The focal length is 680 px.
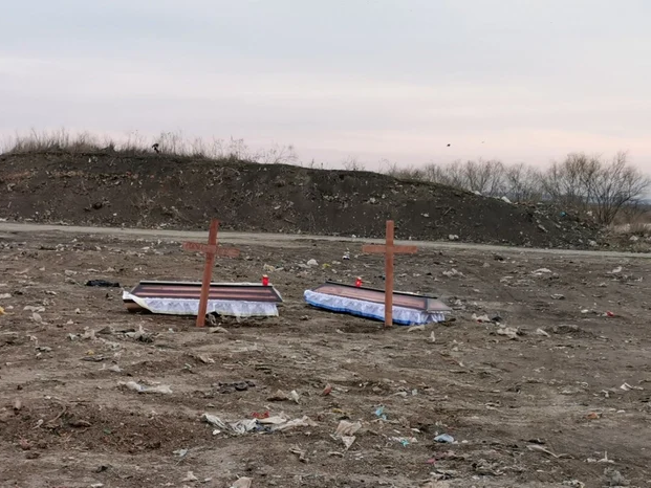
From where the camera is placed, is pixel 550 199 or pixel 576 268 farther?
pixel 550 199

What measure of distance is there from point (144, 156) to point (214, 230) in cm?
2261

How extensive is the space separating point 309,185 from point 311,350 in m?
20.9

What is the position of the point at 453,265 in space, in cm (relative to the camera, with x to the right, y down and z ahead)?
(298, 50, 1589)

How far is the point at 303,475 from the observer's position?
3749 mm

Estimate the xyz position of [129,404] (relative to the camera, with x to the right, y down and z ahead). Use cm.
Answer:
(-133, 110, 466)

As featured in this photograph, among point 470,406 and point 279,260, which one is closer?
point 470,406

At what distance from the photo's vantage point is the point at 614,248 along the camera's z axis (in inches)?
953

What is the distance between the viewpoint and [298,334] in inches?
305

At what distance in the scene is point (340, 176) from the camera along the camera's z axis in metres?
28.4

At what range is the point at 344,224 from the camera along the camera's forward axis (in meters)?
25.7

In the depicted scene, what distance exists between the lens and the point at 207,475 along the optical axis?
3.70 metres

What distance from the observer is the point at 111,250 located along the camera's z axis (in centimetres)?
1467

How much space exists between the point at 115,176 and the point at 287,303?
64.8ft

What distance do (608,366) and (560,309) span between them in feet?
12.9

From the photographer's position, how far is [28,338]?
634 cm

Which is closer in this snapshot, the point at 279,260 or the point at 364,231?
the point at 279,260

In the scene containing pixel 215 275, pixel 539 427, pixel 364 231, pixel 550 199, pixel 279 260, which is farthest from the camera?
pixel 550 199

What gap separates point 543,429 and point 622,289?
30.9ft

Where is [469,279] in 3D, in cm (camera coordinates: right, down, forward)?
(296, 72, 1407)

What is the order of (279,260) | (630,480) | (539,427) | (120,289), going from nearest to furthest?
(630,480) → (539,427) → (120,289) → (279,260)

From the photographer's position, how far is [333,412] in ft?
16.0

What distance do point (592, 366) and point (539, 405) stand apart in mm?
1842
